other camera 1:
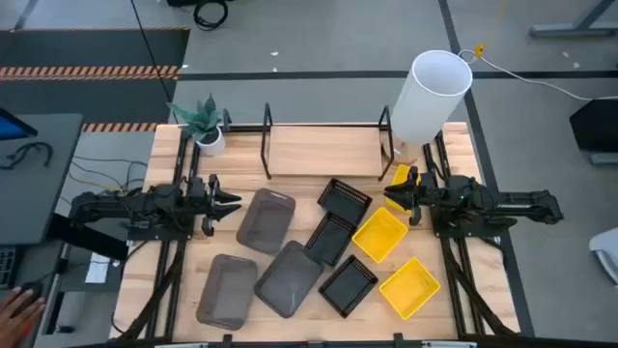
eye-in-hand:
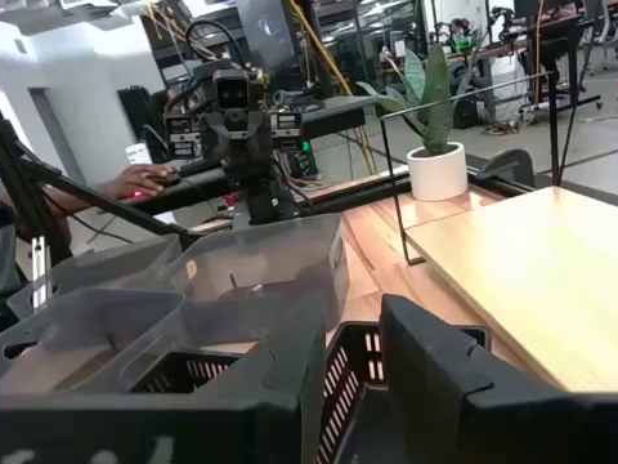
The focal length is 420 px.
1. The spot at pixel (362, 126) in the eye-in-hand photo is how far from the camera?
1116mm.
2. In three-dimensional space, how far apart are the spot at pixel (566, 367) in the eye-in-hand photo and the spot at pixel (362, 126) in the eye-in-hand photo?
930mm.
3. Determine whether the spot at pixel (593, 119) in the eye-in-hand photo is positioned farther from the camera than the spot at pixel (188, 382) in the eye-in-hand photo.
Yes.
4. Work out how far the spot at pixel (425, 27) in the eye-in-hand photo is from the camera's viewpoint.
3583mm.
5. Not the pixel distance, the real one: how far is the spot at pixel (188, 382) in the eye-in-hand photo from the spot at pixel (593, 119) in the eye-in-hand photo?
4079mm.
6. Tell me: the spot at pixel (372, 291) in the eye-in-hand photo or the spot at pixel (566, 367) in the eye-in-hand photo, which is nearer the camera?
The spot at pixel (566, 367) in the eye-in-hand photo.
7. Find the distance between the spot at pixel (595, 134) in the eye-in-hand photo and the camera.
3063mm.
